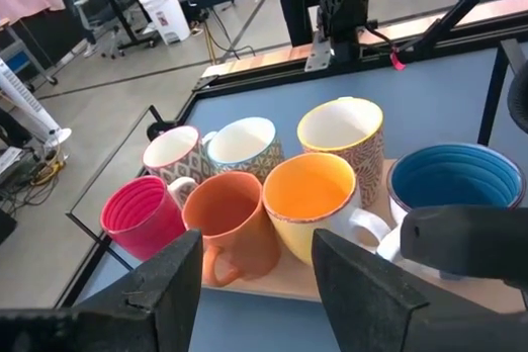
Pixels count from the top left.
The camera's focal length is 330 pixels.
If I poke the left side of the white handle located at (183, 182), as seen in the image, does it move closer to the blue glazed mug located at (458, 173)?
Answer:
yes
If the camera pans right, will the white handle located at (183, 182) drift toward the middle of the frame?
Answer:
no
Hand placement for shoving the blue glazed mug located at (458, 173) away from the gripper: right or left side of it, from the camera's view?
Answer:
left
